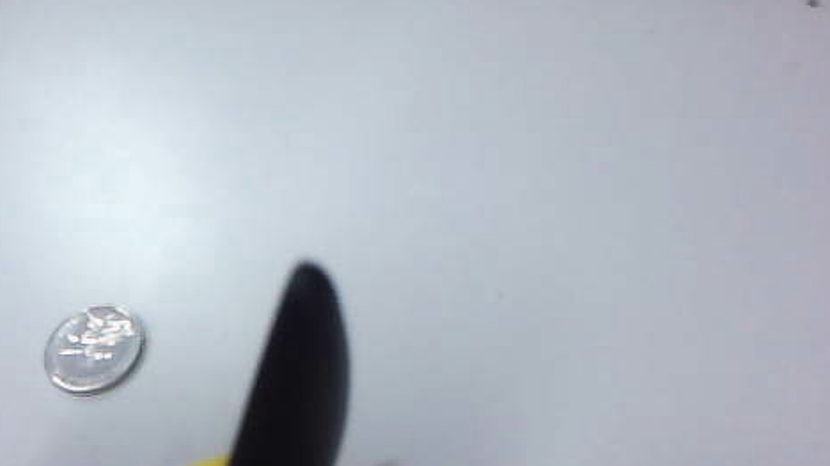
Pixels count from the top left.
The coin @ (93, 349) is approximately 1.8 cm in width.
